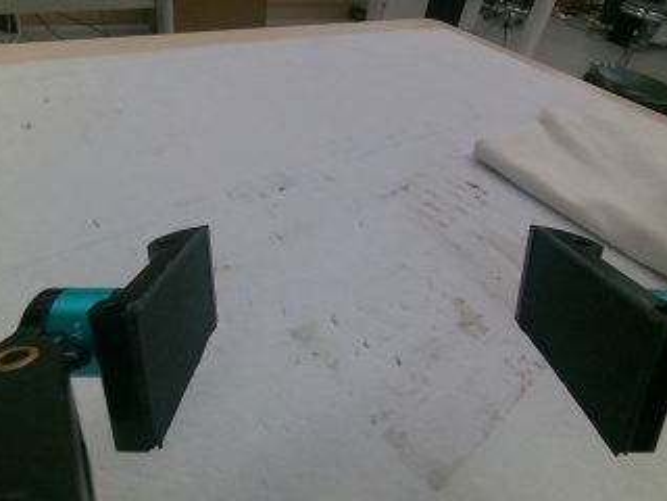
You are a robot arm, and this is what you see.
Give the depth of the cloth @ column 636, row 178 relative to the camera. [meters] Return JSON.
=> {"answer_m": 0.316}
How far away from the viewer does point column 63, row 232 sit? [meters] Return JSON.
=> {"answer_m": 0.197}
I need to know if point column 324, row 399 is closer than 0.4 metres to the camera. Return JSON.
=> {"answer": true}
Farther one, point column 392, row 337 or point column 361, row 410? Return JSON.
=> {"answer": "point column 392, row 337"}
How far away from the viewer does point column 82, row 80 sit? [meters] Return JSON.
=> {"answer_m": 0.309}
In three-dimensional space, how far apart are the cloth @ column 636, row 178 and point column 392, row 337? [meters] Return JSON.
=> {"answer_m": 0.244}
how far away is point column 315, row 406 from the camera in this shot
[meters] Return JSON.
=> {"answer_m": 0.157}
i need the depth for point column 219, row 481
[meters] Return JSON.
=> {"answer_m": 0.133}
